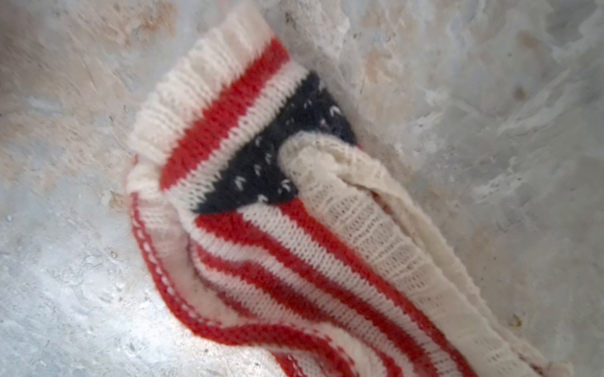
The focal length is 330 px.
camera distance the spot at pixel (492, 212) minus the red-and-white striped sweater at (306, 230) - 0.024 metres.
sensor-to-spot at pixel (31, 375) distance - 0.125 metres.
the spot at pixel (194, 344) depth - 0.127 metres.
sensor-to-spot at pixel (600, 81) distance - 0.129 metres.
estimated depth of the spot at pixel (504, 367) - 0.105 metres.
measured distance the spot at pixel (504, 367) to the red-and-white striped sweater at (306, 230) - 0.078 metres.
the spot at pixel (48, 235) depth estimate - 0.123 metres.
